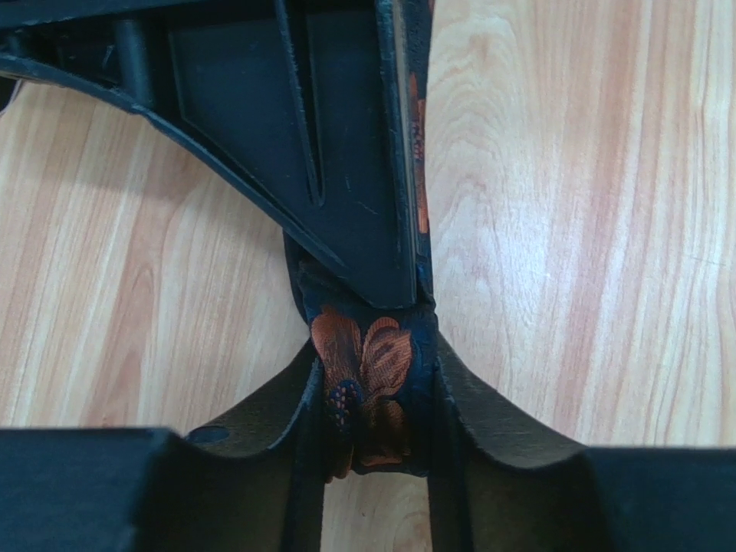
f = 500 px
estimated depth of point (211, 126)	11.3 centimetres
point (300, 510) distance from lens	7.3 centimetres
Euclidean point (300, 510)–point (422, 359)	5.1 centimetres
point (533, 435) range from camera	7.5 centimetres
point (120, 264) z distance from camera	16.6 centimetres
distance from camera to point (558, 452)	6.2 centimetres
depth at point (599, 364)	14.8 centimetres
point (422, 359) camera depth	11.6 centimetres
